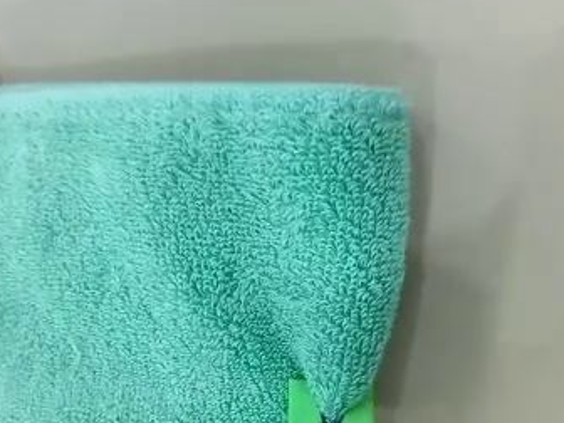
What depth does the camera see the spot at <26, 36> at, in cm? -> 18.1 centimetres.
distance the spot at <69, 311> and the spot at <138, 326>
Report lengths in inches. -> 0.8 inches.
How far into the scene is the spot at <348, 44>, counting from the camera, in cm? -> 14.8 centimetres.
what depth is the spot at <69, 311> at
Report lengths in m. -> 0.148 metres.
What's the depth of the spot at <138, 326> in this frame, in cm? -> 14.4 centimetres.
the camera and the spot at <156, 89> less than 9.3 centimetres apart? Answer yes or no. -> No.
